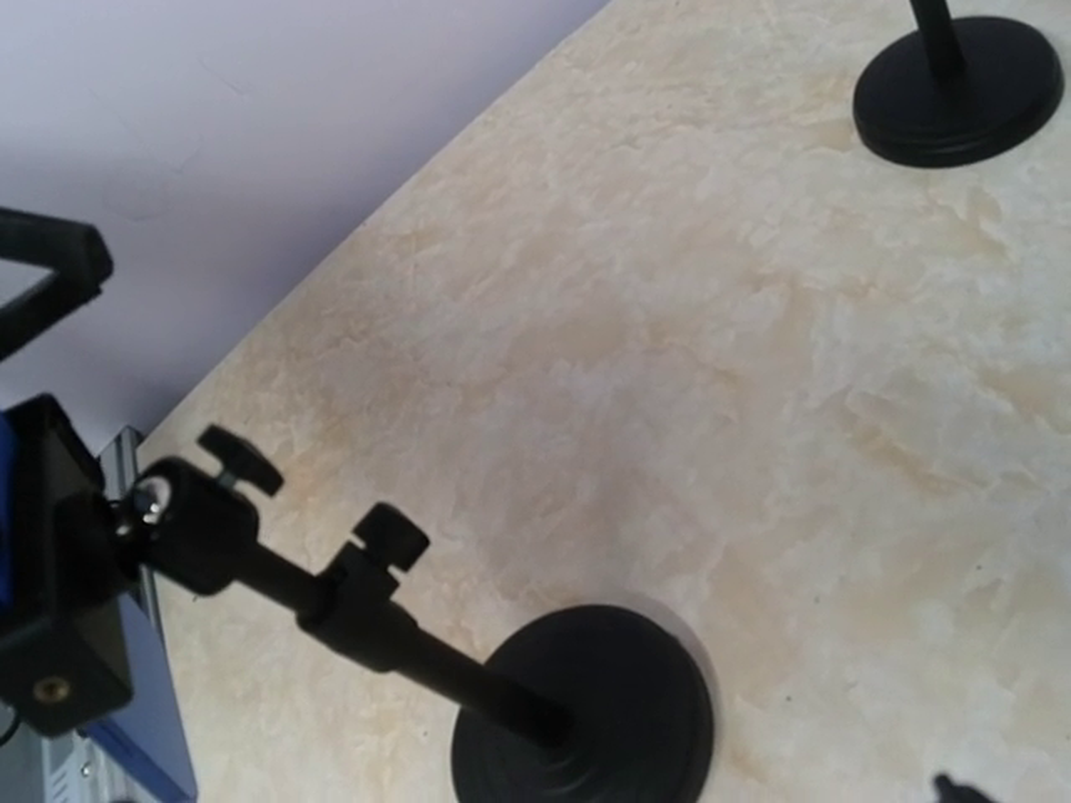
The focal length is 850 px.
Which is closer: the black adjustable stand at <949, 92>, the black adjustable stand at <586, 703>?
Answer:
The black adjustable stand at <586, 703>
